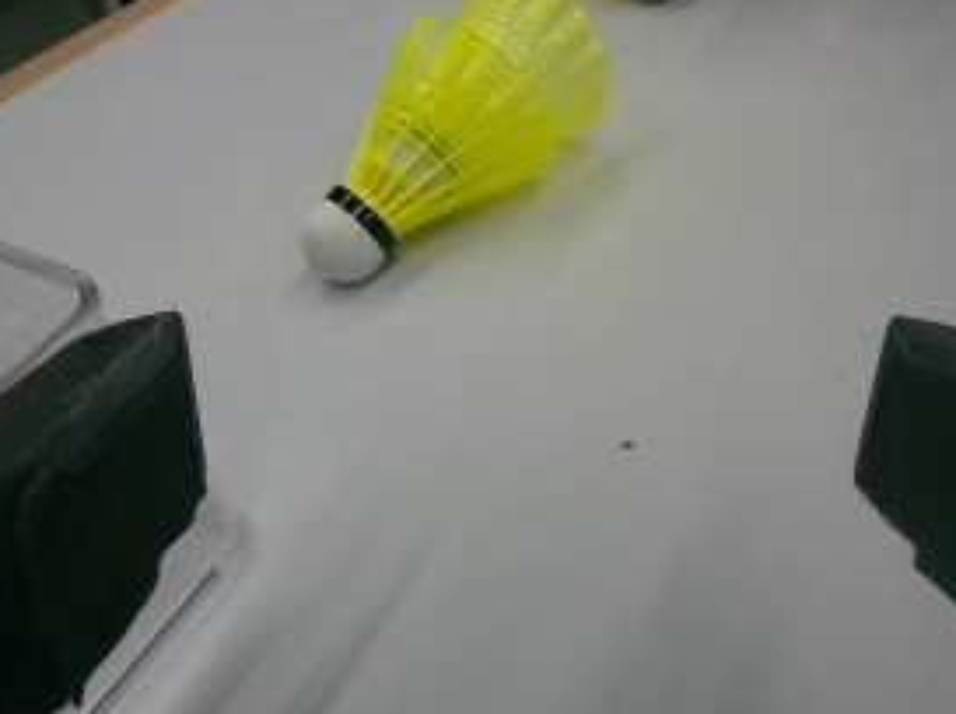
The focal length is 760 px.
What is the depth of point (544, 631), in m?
0.158
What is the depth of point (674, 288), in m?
0.220
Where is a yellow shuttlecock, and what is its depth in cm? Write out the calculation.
Pixel: (499, 75)
Edges: (307, 220), (588, 18)
Span in pixels = √((588 − 307)² + (220 − 18)²) = 346 px
Physical span ≈ 11.3 cm
Depth = focal length × physical span / span in pixels = 760 × 11.3 / 346 = 24.8 cm
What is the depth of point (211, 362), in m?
0.232
